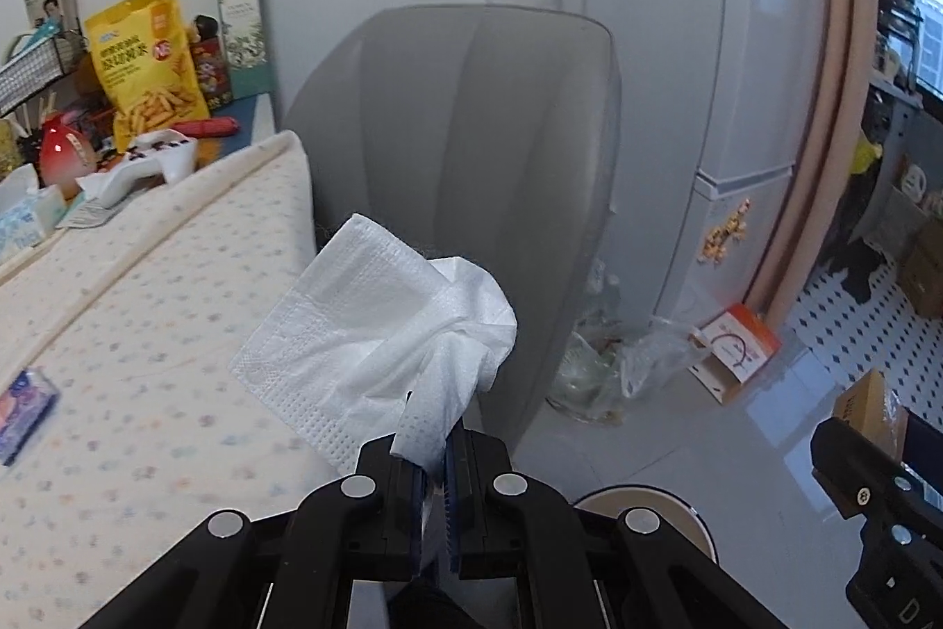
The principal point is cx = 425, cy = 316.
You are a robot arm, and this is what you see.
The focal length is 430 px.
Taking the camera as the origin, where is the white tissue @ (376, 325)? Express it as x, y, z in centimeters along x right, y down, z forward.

(-1.4, 0.8, 12.0)

